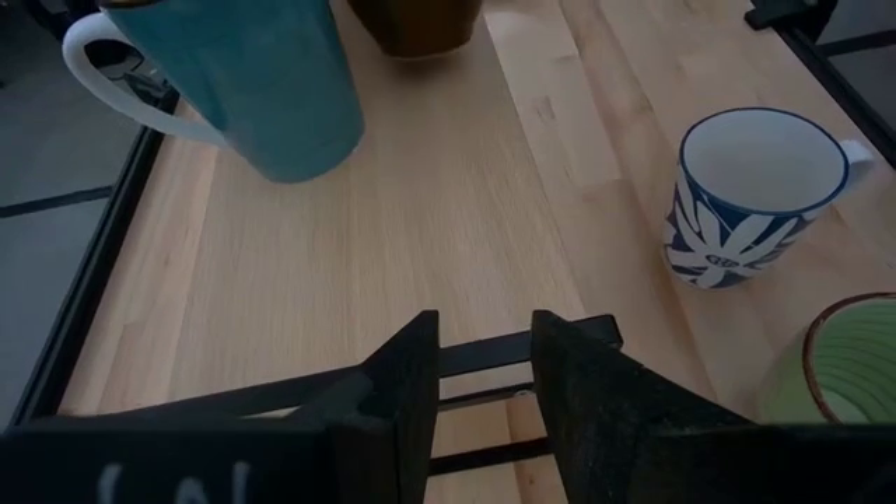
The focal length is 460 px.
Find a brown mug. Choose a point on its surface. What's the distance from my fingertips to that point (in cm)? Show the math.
Where the fingertips would meet: pixel (493, 335), depth ~ 11.0 cm
Brown mug: pixel (422, 28), depth ~ 25.2 cm
Ahead = object depth - fingertip depth = 25.2 - 11.0 = 14.2 cm
Right of the fingertips ~ -2.6 cm
Down from the fingertips ~ -14.6 cm
Straight-line distance = sqrt(ahead**2 + right**2 + down**2) = sqrt(14.2**2 + (-2.6)**2 + (-14.6)**2) = 20.5 cm
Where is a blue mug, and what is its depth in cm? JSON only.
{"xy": [247, 55], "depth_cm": 19.3}
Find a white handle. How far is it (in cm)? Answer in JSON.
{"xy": [94, 28], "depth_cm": 19.8}
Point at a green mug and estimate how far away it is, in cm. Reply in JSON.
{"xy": [847, 396], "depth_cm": 27.4}
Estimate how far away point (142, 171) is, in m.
0.55
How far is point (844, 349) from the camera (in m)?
0.25
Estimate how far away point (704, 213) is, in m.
0.27
